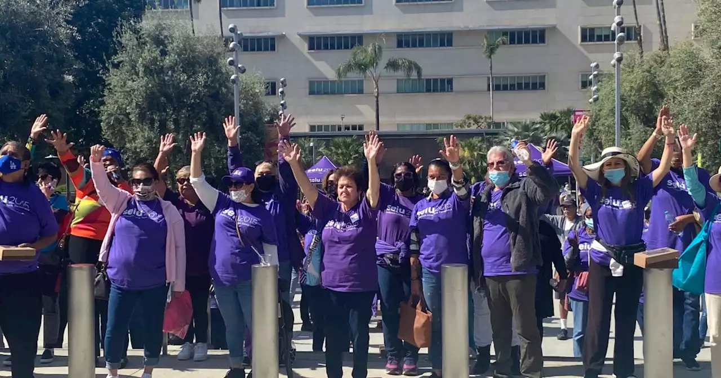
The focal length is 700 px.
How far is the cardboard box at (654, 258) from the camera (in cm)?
463.3
